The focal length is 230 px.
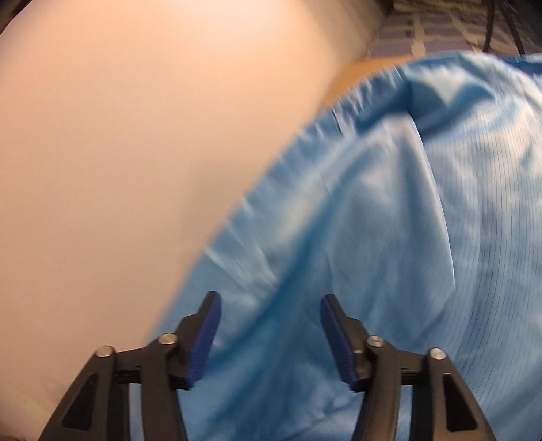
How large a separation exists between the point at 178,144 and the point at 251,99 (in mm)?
131

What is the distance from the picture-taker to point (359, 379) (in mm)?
58

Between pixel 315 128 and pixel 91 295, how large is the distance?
0.335 metres

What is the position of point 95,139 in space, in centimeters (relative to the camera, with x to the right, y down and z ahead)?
(-19.3, -9.3, 18.9)

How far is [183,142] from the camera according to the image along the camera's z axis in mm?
263

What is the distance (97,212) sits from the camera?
0.209 m

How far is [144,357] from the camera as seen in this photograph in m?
0.061

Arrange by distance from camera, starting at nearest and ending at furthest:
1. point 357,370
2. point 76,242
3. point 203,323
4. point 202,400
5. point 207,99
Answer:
point 357,370 → point 203,323 → point 202,400 → point 76,242 → point 207,99

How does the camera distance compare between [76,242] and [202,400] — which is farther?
[76,242]

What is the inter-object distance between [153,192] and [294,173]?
0.168 m

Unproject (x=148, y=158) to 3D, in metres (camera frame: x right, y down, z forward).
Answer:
(-0.144, -0.075, 0.240)

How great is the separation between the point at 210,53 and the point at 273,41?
0.126m

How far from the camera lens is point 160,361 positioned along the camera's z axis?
0.060 meters

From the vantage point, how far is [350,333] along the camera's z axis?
0.078 metres

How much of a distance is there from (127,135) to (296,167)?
0.193 m

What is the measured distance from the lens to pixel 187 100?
0.251 m

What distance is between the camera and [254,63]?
29.5 cm

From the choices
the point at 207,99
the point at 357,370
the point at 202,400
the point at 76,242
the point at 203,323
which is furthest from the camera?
the point at 207,99

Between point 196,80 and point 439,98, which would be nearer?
point 439,98

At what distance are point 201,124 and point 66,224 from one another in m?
0.210

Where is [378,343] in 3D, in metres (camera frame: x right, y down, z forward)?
(0.040, 0.045, 0.070)

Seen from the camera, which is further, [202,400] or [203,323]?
[202,400]

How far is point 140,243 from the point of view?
251mm
